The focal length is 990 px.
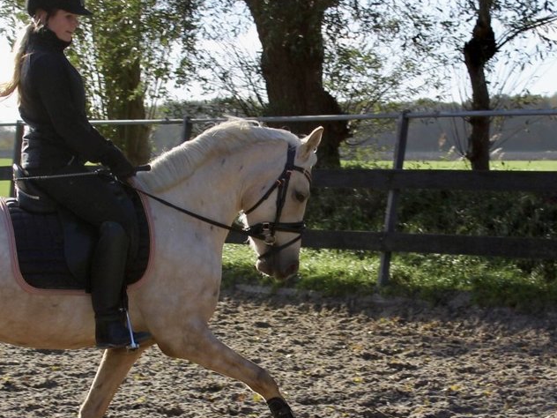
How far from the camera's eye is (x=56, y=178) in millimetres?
5164

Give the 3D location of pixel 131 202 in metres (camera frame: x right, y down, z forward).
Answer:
(-0.80, -0.04, 5.37)

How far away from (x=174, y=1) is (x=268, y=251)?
29.0ft

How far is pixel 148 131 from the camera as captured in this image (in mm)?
19760

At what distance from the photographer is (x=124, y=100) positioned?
18.8 meters

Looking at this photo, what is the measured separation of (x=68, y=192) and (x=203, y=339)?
1.07m

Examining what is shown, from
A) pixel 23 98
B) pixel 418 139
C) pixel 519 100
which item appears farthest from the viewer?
pixel 418 139

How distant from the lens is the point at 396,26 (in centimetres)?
1487

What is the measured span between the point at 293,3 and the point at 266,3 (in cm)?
38

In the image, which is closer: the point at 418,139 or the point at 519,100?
the point at 519,100

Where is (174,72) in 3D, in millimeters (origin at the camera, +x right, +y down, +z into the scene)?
(-1688, -2210, 16147)

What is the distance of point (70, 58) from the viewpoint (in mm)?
18588

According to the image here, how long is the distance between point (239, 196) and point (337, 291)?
5.80m

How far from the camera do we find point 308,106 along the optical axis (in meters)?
16.2

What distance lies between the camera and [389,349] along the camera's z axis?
357 inches

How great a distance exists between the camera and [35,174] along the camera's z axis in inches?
207

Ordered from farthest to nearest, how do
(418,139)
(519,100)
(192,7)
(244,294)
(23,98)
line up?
(418,139) > (519,100) > (192,7) > (244,294) > (23,98)

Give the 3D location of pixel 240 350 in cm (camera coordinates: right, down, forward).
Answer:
(-35, 130, 899)

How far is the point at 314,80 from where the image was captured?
16.3m

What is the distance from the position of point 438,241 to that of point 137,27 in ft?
18.6

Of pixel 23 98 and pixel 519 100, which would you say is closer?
pixel 23 98

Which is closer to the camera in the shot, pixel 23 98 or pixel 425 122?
pixel 23 98

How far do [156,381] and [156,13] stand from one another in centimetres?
746
